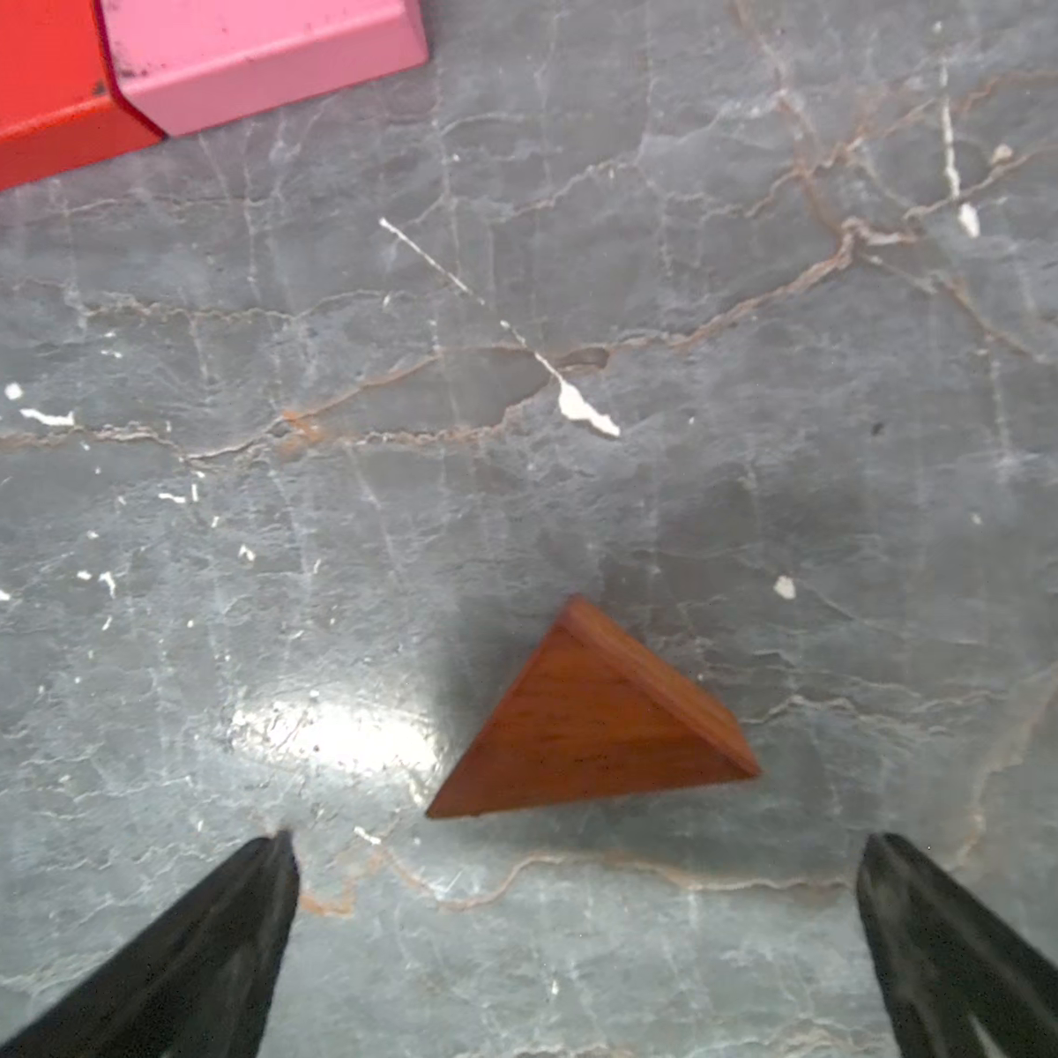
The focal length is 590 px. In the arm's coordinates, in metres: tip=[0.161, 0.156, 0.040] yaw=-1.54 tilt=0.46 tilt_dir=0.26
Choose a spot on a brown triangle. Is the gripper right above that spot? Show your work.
Brown triangle: at (605, 725)
Where the gripper would land: (599, 773)
Offset right in the image ≈ 0.003 m
Offset up in the image ≈ 0.020 m
Image right, in the arm's axes = (cos(yaw), sin(yaw)) = (cos(-1.54), sin(-1.54)) = (0.031, -1.000)
Image up, in the arm's axes = (-sin(yaw), cos(yaw)) = (1.000, 0.031)
Move = offset right × image right + offset up × image up = 0.003 × (0.031, -1.000) + 0.020 × (1.000, 0.031) = (0.020, -0.002) m
Target = tip + move = (0.161, 0.156) + (0.020, -0.002) = (0.181, 0.154) m
Length of the move = √(0.020² + (-0.002)²) = 0.02010 m
Lined up (within 0.02 m)? 0.02010 ≥ 0.02, so no
